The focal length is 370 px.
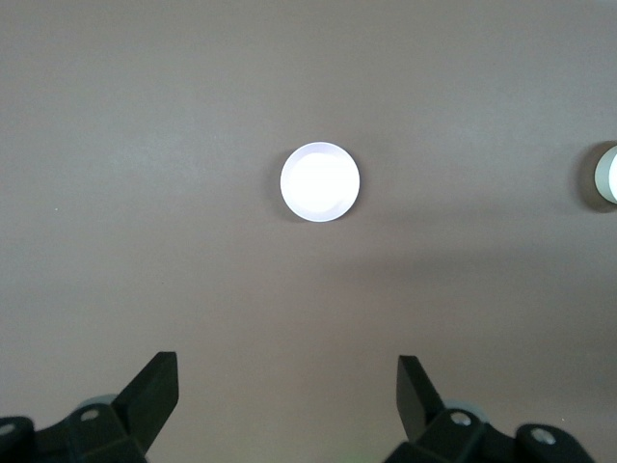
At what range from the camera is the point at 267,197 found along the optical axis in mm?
605

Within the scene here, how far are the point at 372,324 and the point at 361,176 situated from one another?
25.1cm

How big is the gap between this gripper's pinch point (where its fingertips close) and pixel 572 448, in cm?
10.4

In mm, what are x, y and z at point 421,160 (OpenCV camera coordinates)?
(178, -121, 602)

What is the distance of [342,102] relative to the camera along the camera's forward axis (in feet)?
1.928

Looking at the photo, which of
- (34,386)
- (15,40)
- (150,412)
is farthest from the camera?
(34,386)

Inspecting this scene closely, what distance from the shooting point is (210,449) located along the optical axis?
66.0 centimetres

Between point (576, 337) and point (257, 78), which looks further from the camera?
point (576, 337)

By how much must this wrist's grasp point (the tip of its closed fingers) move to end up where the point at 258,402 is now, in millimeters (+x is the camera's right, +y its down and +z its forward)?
(-82, 229, 485)

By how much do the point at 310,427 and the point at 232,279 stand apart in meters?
0.300

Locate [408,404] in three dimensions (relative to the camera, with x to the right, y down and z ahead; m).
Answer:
(0.035, 0.061, 0.134)

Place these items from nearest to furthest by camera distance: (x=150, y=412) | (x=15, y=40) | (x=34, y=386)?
1. (x=150, y=412)
2. (x=15, y=40)
3. (x=34, y=386)

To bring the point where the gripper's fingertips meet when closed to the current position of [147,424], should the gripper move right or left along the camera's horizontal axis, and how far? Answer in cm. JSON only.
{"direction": "left", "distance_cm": 4.4}

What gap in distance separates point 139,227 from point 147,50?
274 mm

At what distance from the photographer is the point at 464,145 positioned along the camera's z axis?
60.0 cm

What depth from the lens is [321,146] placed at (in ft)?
1.874

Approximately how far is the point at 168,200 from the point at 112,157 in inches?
4.27

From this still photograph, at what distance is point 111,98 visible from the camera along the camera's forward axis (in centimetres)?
57.6

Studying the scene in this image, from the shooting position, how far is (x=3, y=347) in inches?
24.54

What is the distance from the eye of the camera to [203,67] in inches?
22.58

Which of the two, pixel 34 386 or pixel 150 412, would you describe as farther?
pixel 34 386

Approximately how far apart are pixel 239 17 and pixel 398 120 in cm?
29.0

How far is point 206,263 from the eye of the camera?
0.615m

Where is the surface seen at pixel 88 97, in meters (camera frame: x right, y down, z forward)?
(-0.346, -0.214, 0.574)

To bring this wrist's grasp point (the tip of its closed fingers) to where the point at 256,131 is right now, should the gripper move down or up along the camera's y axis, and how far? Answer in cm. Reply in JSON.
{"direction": "up", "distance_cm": 22.7}

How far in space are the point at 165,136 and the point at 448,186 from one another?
461mm
